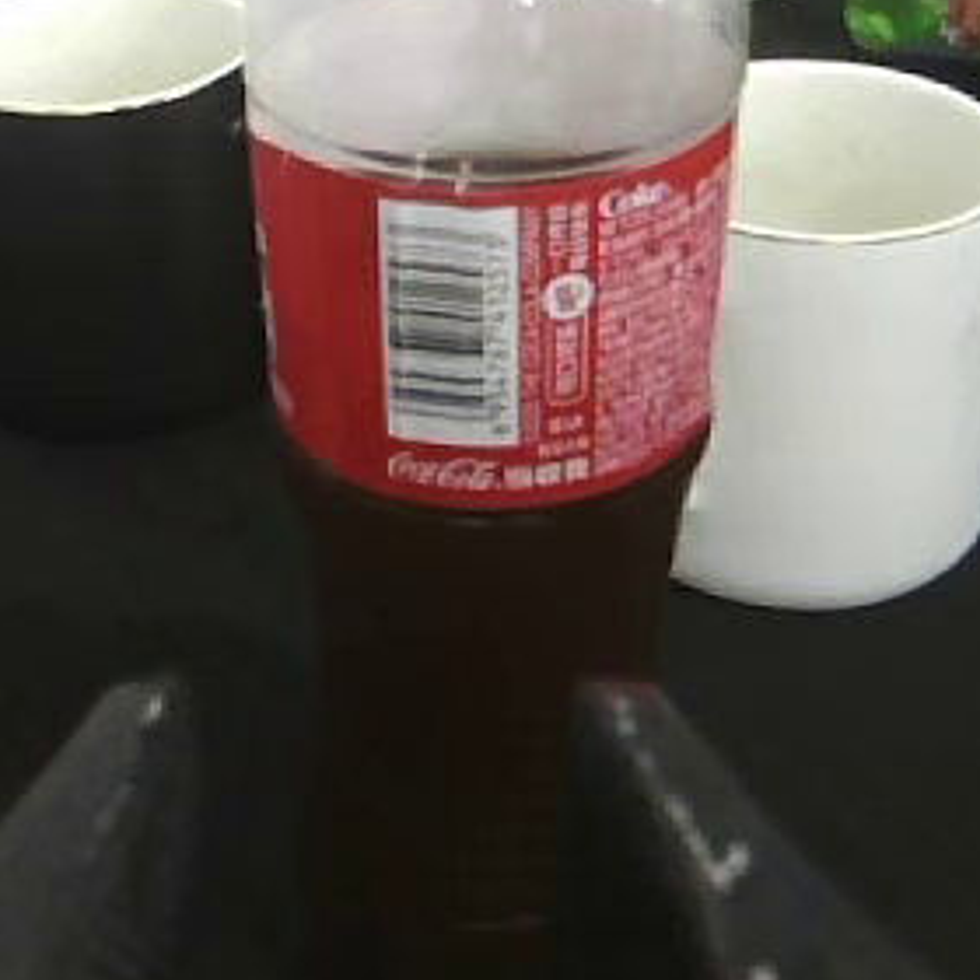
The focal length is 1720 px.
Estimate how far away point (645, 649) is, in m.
0.244
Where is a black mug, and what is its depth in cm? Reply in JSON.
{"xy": [96, 211], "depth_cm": 38.4}
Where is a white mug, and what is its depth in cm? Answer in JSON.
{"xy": [873, 278], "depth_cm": 31.1}
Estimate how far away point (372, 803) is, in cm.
25.1
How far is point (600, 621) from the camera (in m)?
0.227
